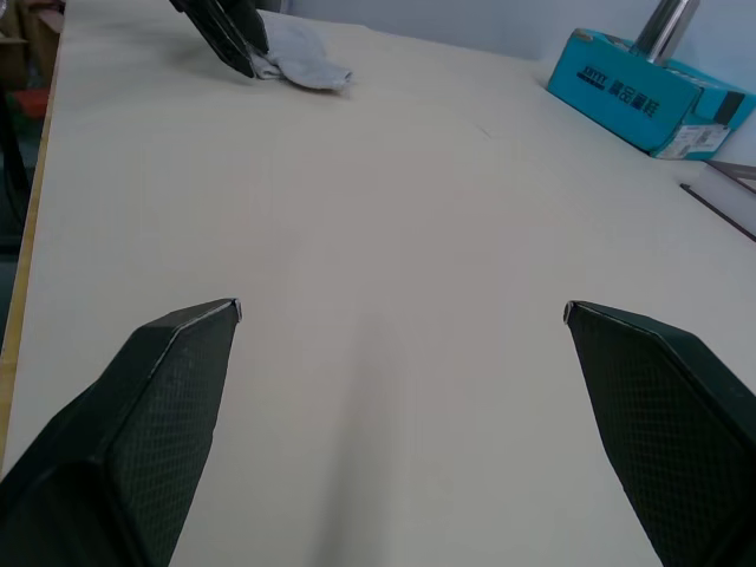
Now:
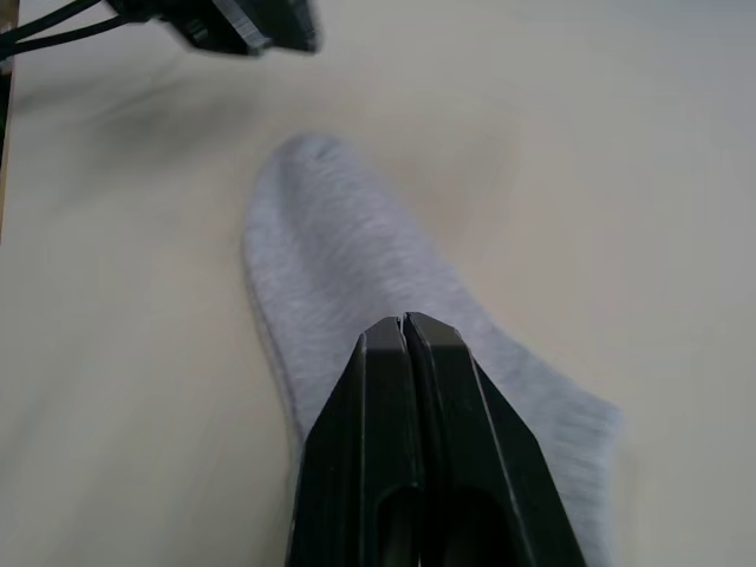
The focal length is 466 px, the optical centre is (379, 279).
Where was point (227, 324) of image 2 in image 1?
hidden
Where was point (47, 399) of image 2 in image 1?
[65, 341]
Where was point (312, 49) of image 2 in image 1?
moved
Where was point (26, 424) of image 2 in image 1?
[44, 356]
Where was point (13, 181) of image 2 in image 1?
[52, 158]
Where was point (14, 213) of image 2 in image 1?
[51, 185]
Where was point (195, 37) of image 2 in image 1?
moved
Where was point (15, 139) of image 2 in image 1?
[58, 124]
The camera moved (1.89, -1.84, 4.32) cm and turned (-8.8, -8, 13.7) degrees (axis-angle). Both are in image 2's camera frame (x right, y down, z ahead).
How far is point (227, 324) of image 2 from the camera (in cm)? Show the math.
Match in image 1: hidden, so can't triangulate
Depth ≈ 16.3 cm
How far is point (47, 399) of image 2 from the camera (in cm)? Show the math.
Match in image 1: (65, 341)
Lens distortion: small
Without the rotation = (65, 341) rotated by (8.8, 8, -13.7) degrees = (169, 326)
Shift in x = 169 − 47 = 122 px
Pixels from centre = 169 − 379 = -210 px
Depth = (focal length × move right − pixels from centre × move ahead) / shift = (466 × 1.89 − (-210) × 4.32) / 122 = (880.74 − (-907.2)) / 122 = 1787.94 / 122 = 14.7 cm
